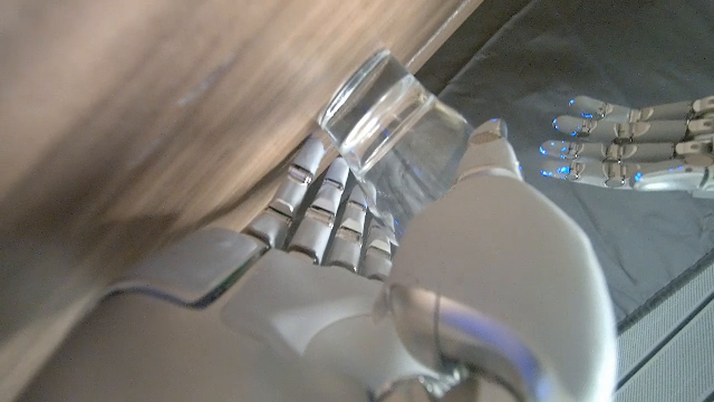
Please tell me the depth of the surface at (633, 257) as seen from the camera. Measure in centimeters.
58.4 centimeters
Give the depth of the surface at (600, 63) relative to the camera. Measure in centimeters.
51.2 centimeters
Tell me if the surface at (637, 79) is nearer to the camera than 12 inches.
nope
